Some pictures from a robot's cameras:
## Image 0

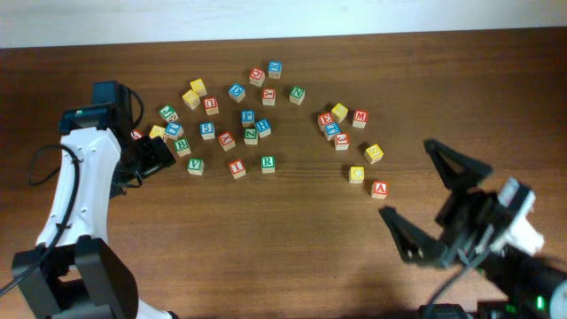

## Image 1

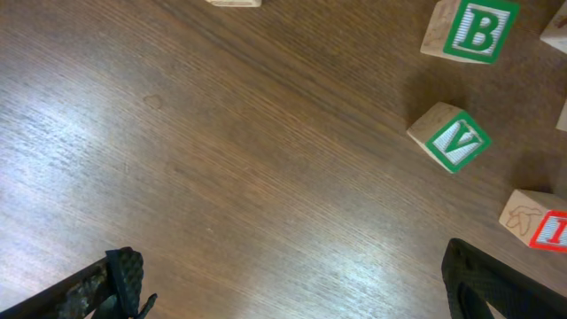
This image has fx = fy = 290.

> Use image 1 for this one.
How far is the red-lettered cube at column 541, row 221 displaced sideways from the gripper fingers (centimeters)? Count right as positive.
17.2
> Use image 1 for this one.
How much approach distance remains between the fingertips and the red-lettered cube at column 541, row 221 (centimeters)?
8.2
